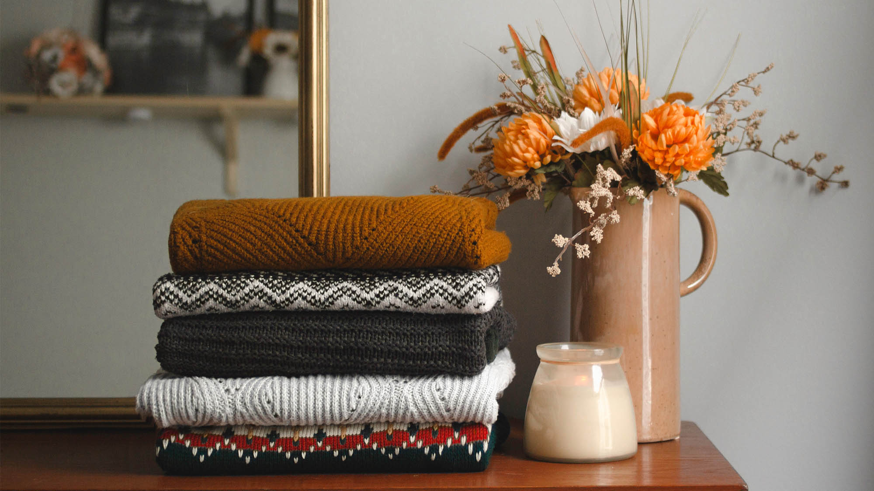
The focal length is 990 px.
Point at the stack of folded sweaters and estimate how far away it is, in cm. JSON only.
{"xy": [331, 337], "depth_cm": 82.6}
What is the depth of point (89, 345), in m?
1.081
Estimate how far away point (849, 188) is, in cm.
109.3
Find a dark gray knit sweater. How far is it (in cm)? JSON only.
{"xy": [331, 343], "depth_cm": 82.5}
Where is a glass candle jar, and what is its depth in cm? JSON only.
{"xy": [579, 405], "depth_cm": 86.6}
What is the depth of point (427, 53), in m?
1.115
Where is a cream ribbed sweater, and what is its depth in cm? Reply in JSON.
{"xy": [325, 398], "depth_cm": 82.5}
